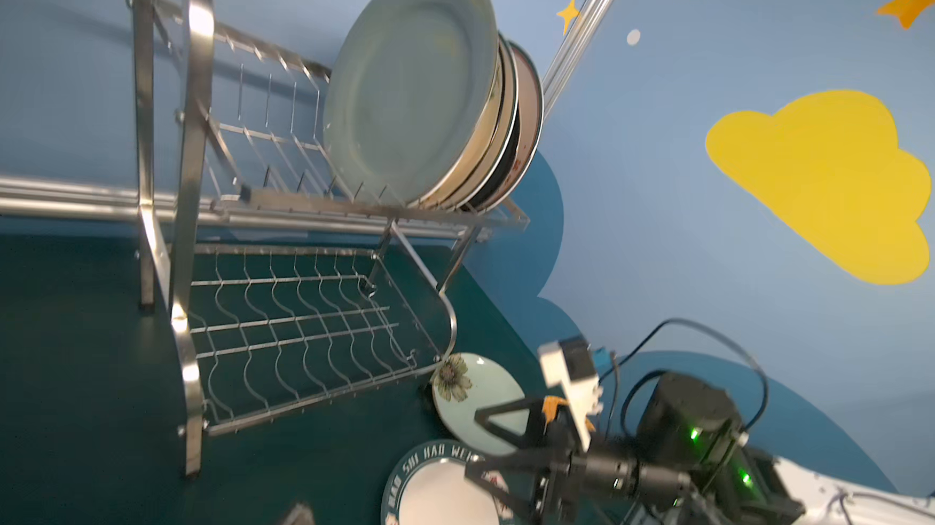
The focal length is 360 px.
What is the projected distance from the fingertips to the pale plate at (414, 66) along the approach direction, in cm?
36.3 centimeters
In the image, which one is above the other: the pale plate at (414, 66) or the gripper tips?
the pale plate at (414, 66)
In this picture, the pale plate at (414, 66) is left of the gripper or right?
left
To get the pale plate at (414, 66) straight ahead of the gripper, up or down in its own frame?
up
